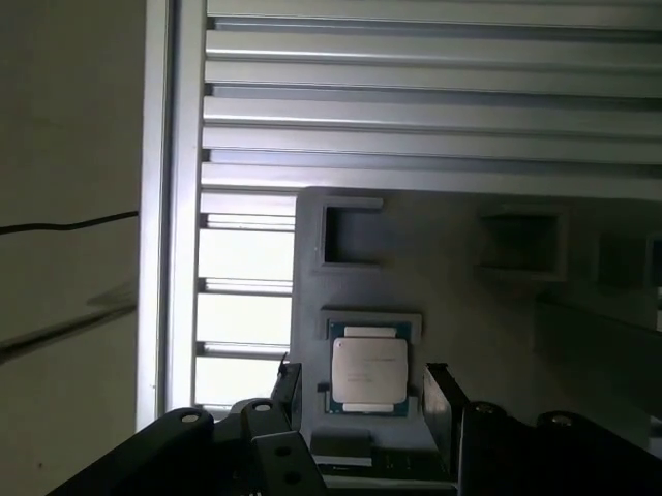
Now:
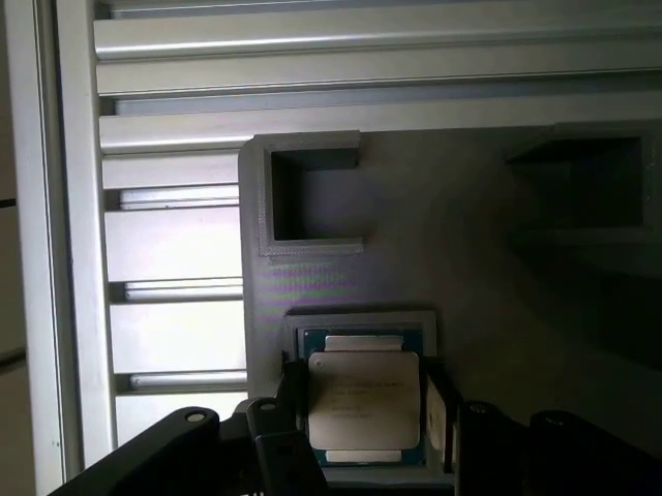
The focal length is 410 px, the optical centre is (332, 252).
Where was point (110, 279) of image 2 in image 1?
[199, 275]
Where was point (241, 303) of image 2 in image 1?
[290, 299]
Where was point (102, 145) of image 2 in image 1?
[202, 182]
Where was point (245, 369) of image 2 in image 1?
[289, 345]
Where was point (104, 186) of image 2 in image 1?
[201, 210]
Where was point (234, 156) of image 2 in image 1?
[293, 197]
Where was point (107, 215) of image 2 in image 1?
[201, 231]
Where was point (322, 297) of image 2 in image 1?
[346, 299]
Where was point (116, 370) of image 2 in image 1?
[198, 339]
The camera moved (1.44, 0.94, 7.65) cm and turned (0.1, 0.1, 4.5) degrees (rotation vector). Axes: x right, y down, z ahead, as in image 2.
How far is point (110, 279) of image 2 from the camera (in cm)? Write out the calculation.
Same point in image 1: (199, 275)
Lens distortion: small
Corrected for the turn = (199, 275) rotated by (-0.1, -0.1, -4.5) degrees = (200, 286)
Parallax in x = 200 - 110 = 90 px
Pixels from centre = 200 - 332 = -132 px
Depth = (focal length × move right - pixels from centre × move ahead) / parallax = (410 × 1.44 - (-132) × 7.65) / 90 = (590.4 - (-1009.8)) / 90 = 1600.2 / 90 = 17.8 cm
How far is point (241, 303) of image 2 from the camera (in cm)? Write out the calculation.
Same point in image 1: (290, 299)
Lens distortion: small
Corrected for the turn = (290, 299) rotated by (-0.1, -0.1, -4.5) degrees = (293, 303)
Parallax in x = 293 - 241 = 52 px
Pixels from centre = 293 - 332 = -39 px
Depth = (focal length × move right - pixels from centre × move ahead) / parallax = (410 × 1.44 - (-39) × 7.65) / 52 = (590.4 - (-298.35)) / 52 = 888.75 / 52 = 17.1 cm
